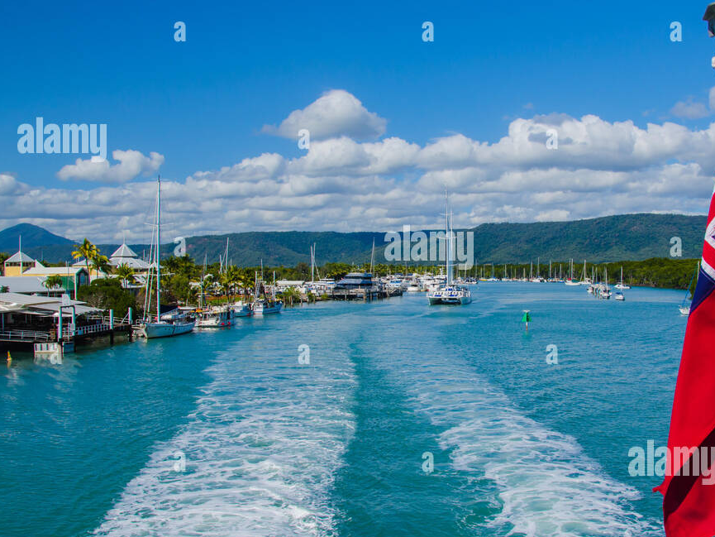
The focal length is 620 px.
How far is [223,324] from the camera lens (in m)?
80.4

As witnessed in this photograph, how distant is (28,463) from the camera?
2366 centimetres

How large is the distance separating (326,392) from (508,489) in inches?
647

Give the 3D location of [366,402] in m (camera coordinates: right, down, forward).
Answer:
(0.50, 6.54, 30.34)

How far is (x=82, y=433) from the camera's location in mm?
27928

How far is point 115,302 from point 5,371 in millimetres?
31435

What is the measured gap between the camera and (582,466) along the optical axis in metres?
19.5

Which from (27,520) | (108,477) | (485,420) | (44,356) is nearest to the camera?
(27,520)

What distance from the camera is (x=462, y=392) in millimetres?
32267

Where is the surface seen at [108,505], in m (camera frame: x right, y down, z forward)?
(-6.88, 6.66, 18.20)

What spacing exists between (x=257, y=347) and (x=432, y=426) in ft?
112

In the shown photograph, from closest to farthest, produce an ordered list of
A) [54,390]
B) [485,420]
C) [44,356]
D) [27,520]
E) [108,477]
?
1. [27,520]
2. [108,477]
3. [485,420]
4. [54,390]
5. [44,356]

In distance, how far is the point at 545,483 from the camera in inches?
706

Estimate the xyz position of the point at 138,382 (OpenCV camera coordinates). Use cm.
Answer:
(-1365, 726, 4107)

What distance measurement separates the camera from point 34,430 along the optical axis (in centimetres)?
2903

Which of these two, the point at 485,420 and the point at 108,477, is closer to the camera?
the point at 108,477

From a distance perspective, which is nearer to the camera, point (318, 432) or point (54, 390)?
point (318, 432)

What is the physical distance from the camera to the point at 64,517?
58.4 ft

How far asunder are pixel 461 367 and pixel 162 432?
20.4 meters

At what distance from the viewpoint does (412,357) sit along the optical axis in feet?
151

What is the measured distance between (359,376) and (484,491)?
20.5m

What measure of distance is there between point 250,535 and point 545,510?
24.6 feet

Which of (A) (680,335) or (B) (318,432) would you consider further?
(A) (680,335)
